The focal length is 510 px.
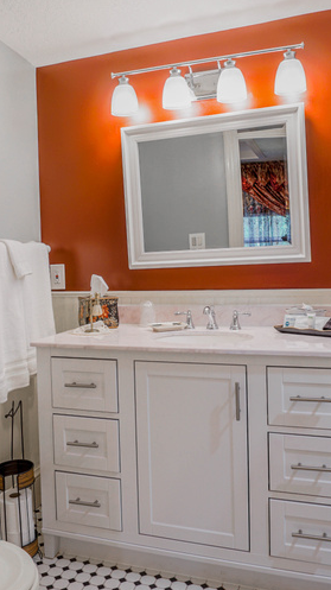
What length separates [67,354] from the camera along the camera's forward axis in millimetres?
2036

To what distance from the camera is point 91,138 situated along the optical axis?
8.56 ft

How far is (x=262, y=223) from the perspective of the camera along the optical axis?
2.33 meters

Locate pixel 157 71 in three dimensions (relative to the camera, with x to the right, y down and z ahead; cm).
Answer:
(-4, -111, 248)

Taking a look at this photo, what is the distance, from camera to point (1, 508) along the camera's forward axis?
6.84ft

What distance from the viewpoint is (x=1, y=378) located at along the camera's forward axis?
82.1 inches

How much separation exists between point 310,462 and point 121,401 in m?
0.71

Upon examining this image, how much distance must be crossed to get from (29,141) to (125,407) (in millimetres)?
1516

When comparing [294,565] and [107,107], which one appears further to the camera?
[107,107]

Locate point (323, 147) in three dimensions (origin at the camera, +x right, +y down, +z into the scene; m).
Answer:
(0.69, -0.65, 2.25)

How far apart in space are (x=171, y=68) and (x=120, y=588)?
2.21 meters

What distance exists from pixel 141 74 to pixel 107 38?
0.24 metres

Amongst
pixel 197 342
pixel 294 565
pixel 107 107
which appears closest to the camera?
pixel 294 565

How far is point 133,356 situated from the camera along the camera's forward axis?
1.95 m

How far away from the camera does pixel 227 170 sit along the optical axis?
7.73ft

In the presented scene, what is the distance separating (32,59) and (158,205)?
41.9 inches

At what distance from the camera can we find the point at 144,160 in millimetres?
2499

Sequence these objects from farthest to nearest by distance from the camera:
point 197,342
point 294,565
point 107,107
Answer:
point 107,107 → point 197,342 → point 294,565

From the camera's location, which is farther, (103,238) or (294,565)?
(103,238)

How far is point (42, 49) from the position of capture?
98.5 inches

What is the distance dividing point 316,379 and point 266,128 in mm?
1174

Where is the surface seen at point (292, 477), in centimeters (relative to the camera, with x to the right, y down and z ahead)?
(43, 62, 180)

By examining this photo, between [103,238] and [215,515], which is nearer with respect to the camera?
[215,515]
